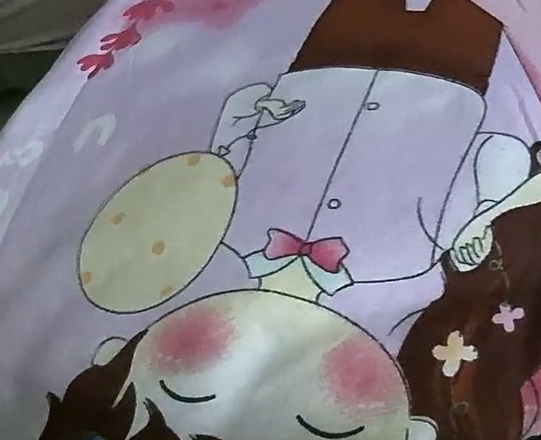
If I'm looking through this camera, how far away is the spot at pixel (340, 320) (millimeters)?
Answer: Around 147 millimeters.
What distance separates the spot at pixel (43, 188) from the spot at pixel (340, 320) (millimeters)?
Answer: Around 146 millimeters.
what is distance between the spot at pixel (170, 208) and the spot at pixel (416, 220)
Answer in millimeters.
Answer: Around 88 millimeters.
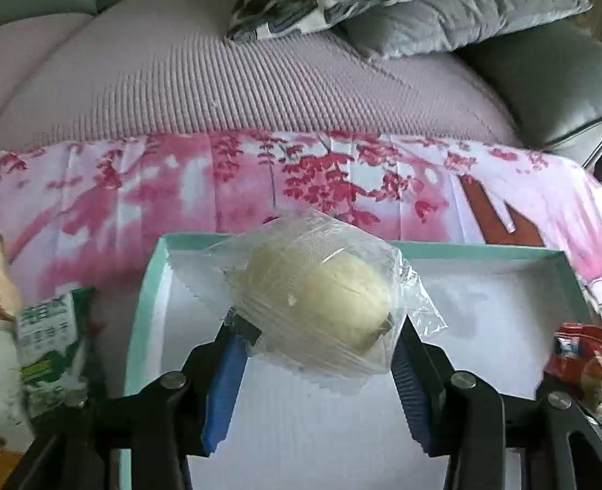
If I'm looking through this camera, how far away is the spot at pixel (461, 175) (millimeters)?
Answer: Around 280 millimeters.
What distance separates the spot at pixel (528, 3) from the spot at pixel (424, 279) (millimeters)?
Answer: Around 453 millimeters.
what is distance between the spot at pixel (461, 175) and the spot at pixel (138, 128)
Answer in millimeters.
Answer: Around 300 millimeters.
